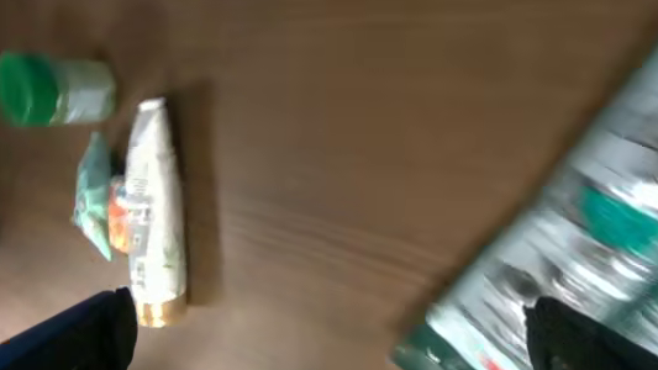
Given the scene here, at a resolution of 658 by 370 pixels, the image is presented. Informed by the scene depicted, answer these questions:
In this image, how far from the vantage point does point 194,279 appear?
0.405 metres

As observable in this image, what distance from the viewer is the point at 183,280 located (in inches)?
15.40

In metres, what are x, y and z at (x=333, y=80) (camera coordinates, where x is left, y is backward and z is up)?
(-0.003, -0.289, 0.076)

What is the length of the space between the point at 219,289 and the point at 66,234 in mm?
275

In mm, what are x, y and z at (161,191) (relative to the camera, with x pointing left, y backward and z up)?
(152, -360, -6)

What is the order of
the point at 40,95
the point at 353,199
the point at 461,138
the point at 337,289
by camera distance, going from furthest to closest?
the point at 40,95 > the point at 337,289 > the point at 353,199 > the point at 461,138

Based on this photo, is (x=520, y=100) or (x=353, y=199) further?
(x=353, y=199)

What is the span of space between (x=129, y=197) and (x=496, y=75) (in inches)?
13.26

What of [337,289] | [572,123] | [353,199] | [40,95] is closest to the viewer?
[572,123]

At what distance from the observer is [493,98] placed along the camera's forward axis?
24.0cm

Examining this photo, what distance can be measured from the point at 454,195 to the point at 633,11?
13.4 centimetres

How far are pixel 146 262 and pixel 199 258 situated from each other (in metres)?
0.049

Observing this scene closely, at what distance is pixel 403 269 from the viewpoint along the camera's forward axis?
0.947 ft

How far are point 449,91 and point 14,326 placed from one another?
0.783 metres

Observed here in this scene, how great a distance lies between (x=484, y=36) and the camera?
23.6 centimetres

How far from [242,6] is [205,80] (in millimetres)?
73

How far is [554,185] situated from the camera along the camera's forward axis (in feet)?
0.728

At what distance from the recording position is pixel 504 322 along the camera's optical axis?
245 millimetres

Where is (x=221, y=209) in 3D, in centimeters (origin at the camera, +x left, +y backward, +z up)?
(9.9, -36.9, -2.2)

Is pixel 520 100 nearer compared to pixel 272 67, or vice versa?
pixel 520 100

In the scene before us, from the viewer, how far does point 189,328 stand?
16.71 inches

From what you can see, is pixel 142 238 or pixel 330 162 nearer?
pixel 330 162

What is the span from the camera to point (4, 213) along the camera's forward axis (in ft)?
1.982
